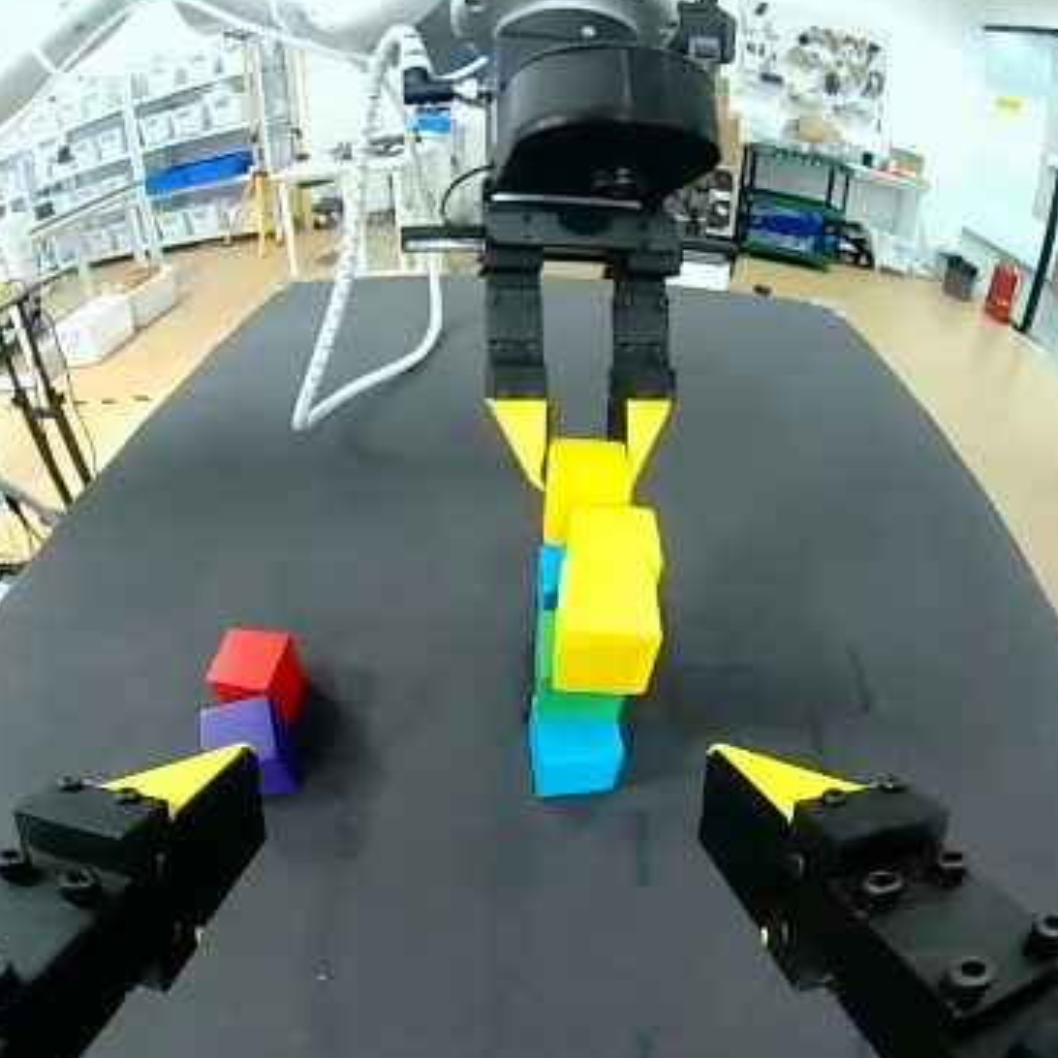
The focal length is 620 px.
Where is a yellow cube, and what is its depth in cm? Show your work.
Location: (585, 472)
Endpoints: (544, 491), (629, 491)
Apparent size = 629 - 544 = 85 px
Physical size ~ 3.3 cm
Distance = focal length * physical size / apparent size = 620 * 3.3 / 85 = 24.1 cm
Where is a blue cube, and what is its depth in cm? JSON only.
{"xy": [574, 751], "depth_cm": 20.9}
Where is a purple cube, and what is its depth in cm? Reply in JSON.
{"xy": [242, 722], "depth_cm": 21.4}
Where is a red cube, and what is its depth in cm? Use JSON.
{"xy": [257, 664], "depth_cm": 23.6}
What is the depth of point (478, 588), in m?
0.309
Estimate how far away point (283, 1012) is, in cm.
15.6
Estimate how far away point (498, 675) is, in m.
0.269
